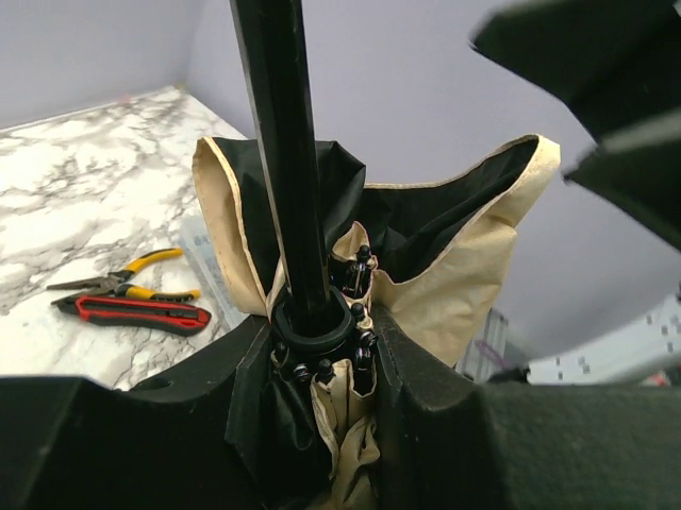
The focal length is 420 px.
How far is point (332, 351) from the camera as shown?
0.312 ft

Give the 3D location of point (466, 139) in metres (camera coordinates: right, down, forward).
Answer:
(0.208, -0.204, 0.702)

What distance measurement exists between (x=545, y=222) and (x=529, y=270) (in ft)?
0.337

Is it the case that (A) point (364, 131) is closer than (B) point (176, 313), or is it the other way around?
(B) point (176, 313)

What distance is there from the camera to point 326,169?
5.01 inches

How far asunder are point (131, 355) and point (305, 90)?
473 millimetres

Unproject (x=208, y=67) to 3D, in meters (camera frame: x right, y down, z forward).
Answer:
(-0.270, -0.385, 0.825)

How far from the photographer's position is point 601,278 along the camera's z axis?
2.390 ft

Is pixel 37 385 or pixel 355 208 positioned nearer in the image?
pixel 37 385

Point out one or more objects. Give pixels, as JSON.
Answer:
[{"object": "black runner ring", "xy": [314, 324]}]

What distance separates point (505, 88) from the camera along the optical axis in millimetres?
636

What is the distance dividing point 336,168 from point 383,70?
643 mm

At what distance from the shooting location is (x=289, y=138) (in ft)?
0.225

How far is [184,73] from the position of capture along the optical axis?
84.0 cm

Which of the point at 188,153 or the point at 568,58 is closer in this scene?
the point at 568,58

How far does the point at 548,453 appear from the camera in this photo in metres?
0.031

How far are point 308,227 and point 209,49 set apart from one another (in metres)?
0.864

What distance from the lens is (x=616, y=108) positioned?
181 mm
